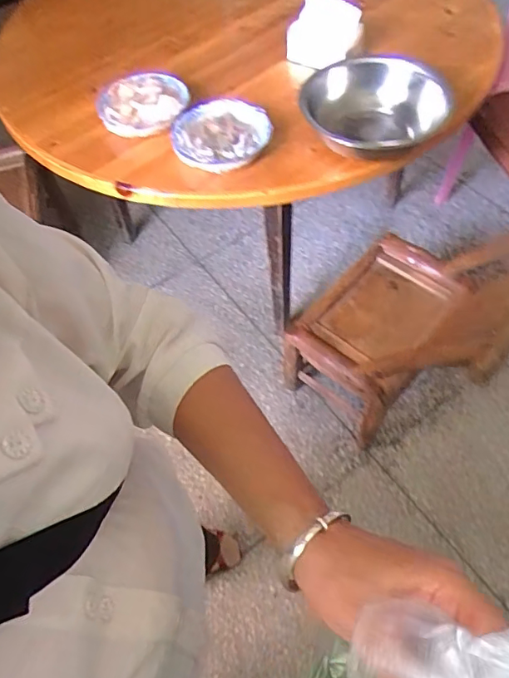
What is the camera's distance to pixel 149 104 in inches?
40.04

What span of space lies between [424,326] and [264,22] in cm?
82.0

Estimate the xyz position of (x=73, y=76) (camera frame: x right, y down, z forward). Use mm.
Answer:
(-424, -617, 1208)

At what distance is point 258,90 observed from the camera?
1.142 m

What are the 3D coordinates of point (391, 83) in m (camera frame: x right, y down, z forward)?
(0.266, -0.496, 1.000)

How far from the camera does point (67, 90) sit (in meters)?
1.163

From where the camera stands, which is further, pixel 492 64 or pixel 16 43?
pixel 16 43

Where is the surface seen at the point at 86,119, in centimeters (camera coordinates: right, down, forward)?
(-35.2, -46.2, 108.3)

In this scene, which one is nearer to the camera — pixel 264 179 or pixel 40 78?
pixel 264 179

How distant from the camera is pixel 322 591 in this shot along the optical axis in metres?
0.268

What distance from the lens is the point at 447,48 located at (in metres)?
1.151

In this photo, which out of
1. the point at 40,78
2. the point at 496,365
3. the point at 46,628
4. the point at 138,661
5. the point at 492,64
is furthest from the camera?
the point at 40,78

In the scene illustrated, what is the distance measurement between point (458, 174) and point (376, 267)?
31.50 inches

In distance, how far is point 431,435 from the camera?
1.314 m

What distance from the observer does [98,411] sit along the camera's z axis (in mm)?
280

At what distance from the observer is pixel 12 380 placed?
0.775 feet

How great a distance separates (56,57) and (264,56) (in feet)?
1.688

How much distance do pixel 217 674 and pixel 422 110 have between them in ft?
3.992

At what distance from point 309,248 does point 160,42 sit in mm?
723

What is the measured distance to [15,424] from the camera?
0.756 feet

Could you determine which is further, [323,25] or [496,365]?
[323,25]

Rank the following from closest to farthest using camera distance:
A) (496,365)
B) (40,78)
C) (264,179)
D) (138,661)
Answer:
1. (138,661)
2. (496,365)
3. (264,179)
4. (40,78)

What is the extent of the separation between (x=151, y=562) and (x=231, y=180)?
743 millimetres
